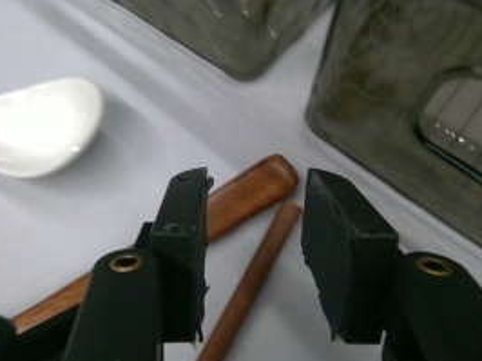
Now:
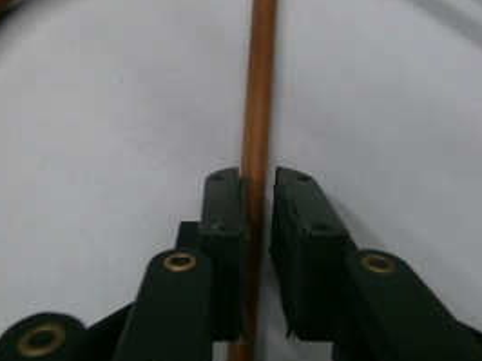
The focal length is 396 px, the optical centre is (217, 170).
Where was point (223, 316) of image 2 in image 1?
on the gripper
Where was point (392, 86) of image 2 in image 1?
out of view
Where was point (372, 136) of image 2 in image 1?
out of view
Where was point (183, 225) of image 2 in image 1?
on the gripper
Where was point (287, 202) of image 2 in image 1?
on the gripper
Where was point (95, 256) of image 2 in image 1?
out of view
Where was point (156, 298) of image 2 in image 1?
on the gripper
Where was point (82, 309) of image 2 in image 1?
out of view
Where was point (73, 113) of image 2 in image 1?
out of view
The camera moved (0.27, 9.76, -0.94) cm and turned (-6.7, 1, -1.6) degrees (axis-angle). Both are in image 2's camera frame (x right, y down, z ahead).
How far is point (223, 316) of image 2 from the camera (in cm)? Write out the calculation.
Same point in image 1: it moves with the camera, so can't triangulate
Depth ≈ 7.3 cm
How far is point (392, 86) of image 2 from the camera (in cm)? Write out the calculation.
Same point in image 1: out of view, so can't triangulate
Depth ≈ 12.5 cm
